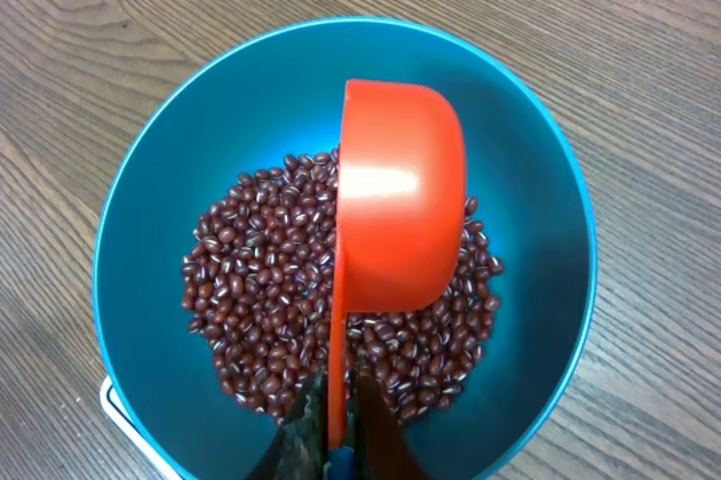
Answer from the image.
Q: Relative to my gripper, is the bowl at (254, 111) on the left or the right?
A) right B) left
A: B
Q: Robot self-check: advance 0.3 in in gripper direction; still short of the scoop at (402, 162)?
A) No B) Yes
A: B
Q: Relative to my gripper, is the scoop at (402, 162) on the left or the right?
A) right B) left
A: A
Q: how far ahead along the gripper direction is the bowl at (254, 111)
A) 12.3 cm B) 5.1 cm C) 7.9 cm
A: A
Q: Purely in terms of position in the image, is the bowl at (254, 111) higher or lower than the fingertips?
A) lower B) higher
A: B
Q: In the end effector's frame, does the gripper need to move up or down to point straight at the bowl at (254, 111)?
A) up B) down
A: A
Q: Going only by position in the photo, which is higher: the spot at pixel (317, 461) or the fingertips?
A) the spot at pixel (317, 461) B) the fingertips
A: B
